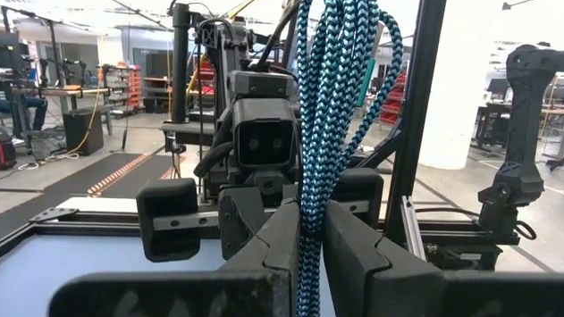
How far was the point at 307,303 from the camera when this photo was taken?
10.6cm

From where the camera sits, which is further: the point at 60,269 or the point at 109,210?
the point at 109,210

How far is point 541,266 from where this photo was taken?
1.961 m

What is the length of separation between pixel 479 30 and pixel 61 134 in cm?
544.8

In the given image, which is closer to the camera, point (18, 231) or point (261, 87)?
point (261, 87)

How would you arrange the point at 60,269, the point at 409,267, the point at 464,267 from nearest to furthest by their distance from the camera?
the point at 409,267 → the point at 60,269 → the point at 464,267

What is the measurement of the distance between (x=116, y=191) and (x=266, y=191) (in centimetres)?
295.6

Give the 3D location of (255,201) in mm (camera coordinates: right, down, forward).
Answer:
(-19, 31, 210)

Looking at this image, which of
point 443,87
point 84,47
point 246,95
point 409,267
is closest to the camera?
point 409,267

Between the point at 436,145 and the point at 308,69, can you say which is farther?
the point at 436,145

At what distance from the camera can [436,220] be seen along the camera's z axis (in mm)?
695

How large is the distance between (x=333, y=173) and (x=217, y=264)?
0.470 metres

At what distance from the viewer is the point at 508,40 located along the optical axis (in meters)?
4.398

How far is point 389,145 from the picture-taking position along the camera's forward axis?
1.890 feet

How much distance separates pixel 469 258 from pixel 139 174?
3.270 m

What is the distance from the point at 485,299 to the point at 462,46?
4347 millimetres

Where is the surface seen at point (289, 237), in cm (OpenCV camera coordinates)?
(0.2, 2.0, 7.4)

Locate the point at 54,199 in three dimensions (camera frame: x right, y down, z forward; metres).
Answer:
(-1.977, 0.358, 2.503)

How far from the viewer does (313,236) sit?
0.330ft

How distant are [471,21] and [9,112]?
566.7 cm

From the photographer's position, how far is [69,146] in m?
3.637

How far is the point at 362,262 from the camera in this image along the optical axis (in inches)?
2.56

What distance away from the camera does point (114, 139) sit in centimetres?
440.3
